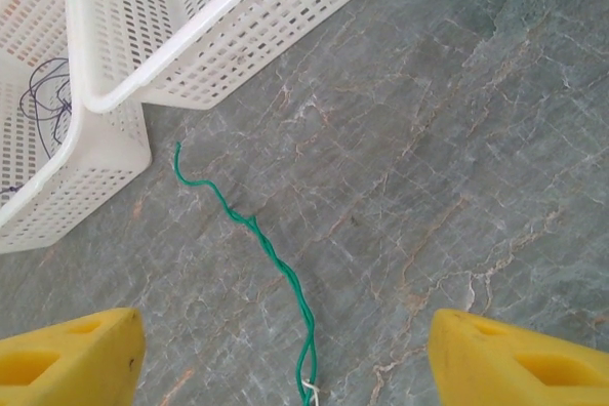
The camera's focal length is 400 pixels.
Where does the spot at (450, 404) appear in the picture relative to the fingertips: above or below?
below
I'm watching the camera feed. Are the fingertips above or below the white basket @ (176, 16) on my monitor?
below
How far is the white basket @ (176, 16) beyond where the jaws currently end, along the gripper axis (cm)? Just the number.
39.8
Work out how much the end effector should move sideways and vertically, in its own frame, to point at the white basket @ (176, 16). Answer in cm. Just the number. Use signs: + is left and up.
11.8, 3.9
